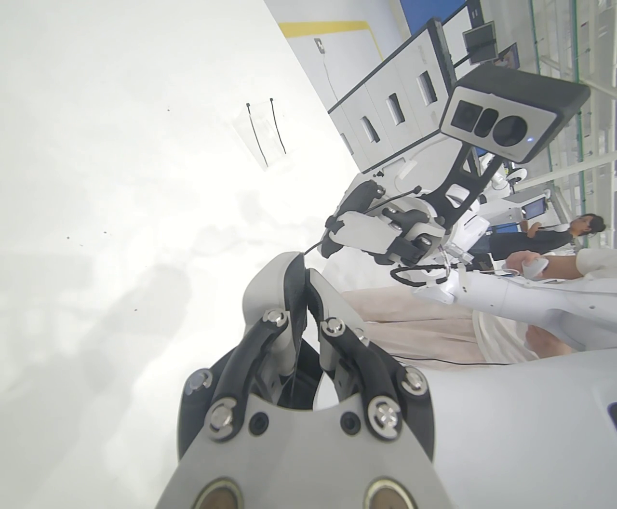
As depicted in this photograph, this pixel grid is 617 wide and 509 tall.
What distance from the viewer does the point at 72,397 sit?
0.193 meters

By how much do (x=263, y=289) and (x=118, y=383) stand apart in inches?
9.12

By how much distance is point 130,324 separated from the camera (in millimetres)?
234

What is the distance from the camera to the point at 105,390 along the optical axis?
8.27 inches

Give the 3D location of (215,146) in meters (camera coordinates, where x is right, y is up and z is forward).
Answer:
(-0.143, 0.196, 0.344)

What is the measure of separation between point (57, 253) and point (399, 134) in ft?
3.976

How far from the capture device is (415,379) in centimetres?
7.0

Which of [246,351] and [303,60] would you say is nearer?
[246,351]

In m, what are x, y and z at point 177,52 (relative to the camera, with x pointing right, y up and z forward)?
(-0.196, 0.332, 0.325)

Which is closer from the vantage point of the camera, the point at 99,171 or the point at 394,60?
the point at 99,171

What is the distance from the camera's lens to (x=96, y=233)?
227mm

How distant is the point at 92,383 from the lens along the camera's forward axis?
0.673 feet

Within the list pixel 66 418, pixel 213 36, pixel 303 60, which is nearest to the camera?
pixel 66 418

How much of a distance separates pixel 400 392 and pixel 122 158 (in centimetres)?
35.4

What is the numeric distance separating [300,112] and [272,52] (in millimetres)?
131

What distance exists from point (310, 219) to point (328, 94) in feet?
6.566

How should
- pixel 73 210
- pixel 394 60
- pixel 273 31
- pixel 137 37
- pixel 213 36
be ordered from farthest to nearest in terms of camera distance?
pixel 394 60, pixel 273 31, pixel 213 36, pixel 137 37, pixel 73 210

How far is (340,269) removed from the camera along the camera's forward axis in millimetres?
1586

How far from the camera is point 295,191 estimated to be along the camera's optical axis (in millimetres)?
456

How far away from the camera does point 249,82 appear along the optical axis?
1.377 ft

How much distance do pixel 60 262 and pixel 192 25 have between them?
1.403 feet

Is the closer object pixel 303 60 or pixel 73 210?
pixel 73 210

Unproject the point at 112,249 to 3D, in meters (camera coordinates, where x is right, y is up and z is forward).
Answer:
(-0.210, 0.022, 0.234)
